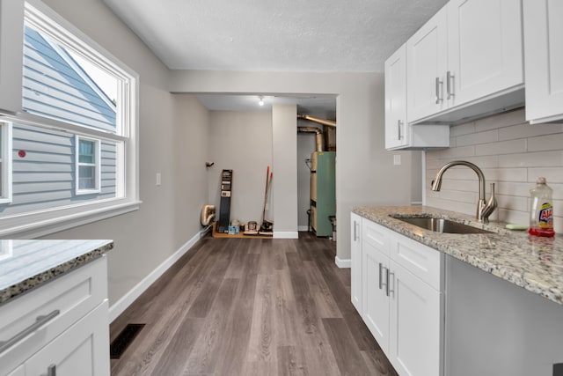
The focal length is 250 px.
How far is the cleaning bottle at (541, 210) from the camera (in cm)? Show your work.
Edge pixels: (541, 176), (541, 236)
True size ≈ 26.3 cm
Apparent size = 236 - 176 = 60 px
Depth = focal length · true size / apparent size = 250 · 26.3 / 60 = 109.6 cm
